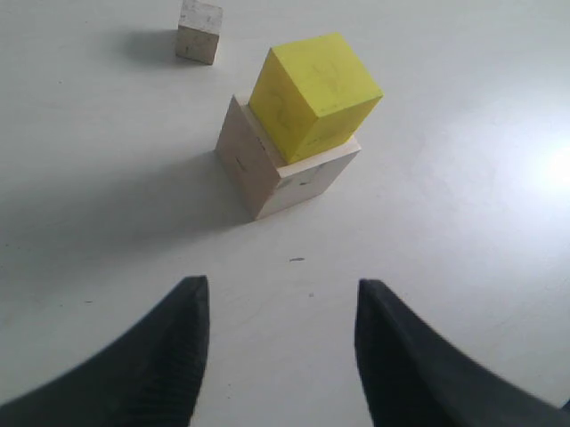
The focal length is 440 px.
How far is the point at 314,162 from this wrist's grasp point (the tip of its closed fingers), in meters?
0.217

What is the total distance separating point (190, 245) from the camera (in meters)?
0.352

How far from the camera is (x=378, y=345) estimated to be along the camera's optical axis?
9.9cm

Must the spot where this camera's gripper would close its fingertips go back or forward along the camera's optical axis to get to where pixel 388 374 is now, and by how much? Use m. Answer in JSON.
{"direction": "back", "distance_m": 0.027}

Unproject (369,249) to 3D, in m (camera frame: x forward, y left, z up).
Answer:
(0.402, -0.079, -0.051)

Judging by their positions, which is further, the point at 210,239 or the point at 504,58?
the point at 504,58

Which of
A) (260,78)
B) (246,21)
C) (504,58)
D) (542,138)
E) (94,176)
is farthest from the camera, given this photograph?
(504,58)

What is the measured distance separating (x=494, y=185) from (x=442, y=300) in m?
0.166

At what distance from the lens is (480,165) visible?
500 mm

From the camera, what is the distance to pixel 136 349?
0.080 m

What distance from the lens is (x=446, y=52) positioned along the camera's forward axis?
0.583m

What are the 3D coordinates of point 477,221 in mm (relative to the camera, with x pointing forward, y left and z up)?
(459, -203, -30)

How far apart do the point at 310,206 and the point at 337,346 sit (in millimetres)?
123

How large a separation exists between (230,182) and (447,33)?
1.330ft

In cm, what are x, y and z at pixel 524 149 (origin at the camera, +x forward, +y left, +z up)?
(53.7, -29.2, 5.4)

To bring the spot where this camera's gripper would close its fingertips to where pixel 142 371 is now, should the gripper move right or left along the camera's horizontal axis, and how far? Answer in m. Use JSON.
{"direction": "left", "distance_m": 0.025}

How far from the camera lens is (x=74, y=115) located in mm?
375

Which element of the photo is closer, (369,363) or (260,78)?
(369,363)

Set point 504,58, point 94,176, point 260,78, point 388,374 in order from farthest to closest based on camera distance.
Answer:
point 504,58, point 94,176, point 260,78, point 388,374

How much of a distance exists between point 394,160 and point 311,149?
0.178 m

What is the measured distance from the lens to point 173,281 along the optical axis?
33.4 centimetres

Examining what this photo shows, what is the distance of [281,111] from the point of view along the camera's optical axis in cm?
30.1

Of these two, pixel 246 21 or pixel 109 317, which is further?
pixel 246 21

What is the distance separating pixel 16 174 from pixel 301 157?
0.217 m

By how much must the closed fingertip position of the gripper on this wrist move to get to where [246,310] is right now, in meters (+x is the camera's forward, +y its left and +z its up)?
(0.221, 0.030, -0.059)

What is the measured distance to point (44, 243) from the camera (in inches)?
12.57

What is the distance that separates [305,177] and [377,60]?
261 mm
